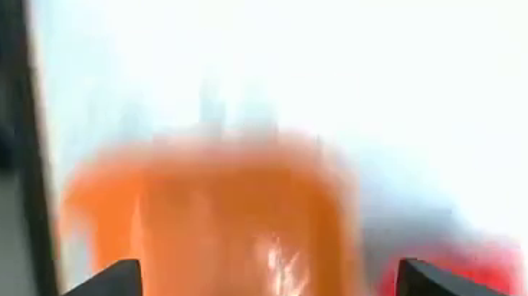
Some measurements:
<question>how far the orange bin at x=222, y=242 from gripper fingers</question>
<answer>7.9 inches.</answer>
